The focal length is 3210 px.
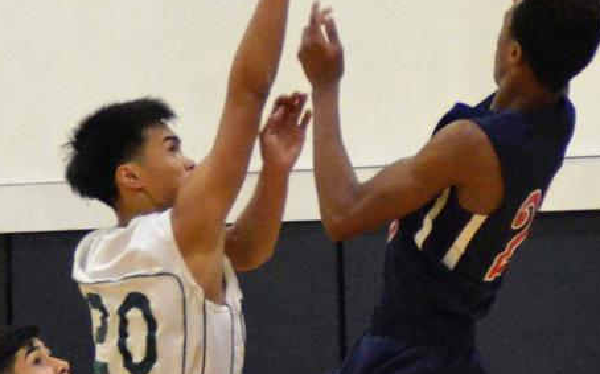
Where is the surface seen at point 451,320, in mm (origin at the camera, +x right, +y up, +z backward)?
(344, -304, -7314)

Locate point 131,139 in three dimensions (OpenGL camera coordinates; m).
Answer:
(-0.42, 0.12, -8.03)

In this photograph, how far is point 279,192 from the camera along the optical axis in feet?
25.8

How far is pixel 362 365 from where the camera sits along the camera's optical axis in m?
7.24

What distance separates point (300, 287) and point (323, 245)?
18 cm

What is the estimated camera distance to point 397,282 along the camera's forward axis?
7.35 meters

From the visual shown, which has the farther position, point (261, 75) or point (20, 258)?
point (20, 258)

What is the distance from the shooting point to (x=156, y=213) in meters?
7.91

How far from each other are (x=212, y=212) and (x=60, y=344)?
5.11m

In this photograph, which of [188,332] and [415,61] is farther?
[415,61]

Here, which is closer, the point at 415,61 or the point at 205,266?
the point at 205,266

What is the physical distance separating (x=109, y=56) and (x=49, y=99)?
1.01 ft

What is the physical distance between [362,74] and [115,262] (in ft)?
16.0

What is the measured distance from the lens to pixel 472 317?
740 cm

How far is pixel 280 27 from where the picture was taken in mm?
7342

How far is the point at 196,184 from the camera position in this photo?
750 cm

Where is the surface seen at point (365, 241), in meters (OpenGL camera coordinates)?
(0.25, -0.20, -12.12)

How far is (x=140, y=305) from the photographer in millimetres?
7633

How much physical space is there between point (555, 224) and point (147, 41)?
1.94 metres

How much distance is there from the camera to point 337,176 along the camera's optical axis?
24.1 feet

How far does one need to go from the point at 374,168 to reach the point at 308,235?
14.5 inches
